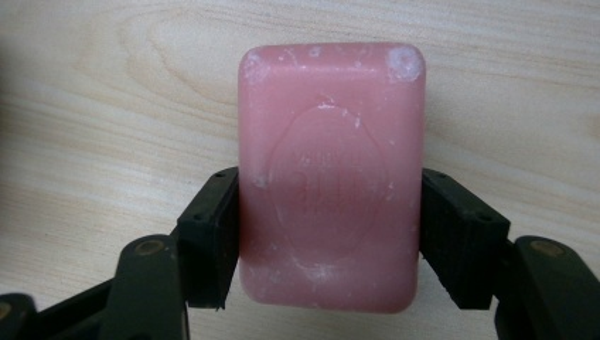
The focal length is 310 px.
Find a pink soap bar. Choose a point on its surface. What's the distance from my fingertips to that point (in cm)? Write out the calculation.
Where the fingertips would meet: at (323, 187), depth ≈ 11.2 cm
Pink soap bar: at (331, 95), depth ≈ 6.8 cm
Ahead = object depth - fingertip depth = 6.8 - 11.2 = -4.4 cm
Right of the fingertips ≈ -0.2 cm
Down from the fingertips ≈ -2.3 cm
Distance = √(ahead² + right² + down²) = √((-4.4)² + (-0.2)² + (-2.3)²) = 5.0 cm
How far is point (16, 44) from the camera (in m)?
0.12
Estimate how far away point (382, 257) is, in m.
0.07
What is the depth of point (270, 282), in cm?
7.7
